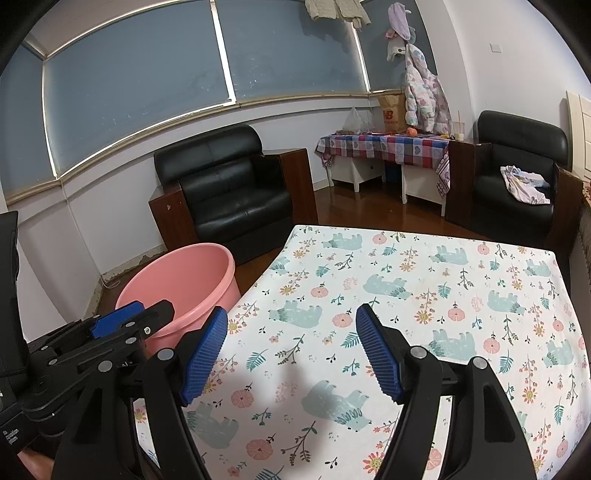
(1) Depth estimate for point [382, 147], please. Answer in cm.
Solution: 149 cm
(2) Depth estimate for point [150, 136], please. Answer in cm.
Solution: 127 cm
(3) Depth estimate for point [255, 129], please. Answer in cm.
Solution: 168 cm
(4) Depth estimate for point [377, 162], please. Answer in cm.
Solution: 200 cm
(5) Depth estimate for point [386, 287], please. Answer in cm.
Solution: 28 cm
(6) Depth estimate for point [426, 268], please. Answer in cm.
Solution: 29 cm
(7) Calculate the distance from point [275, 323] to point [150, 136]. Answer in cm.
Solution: 170 cm
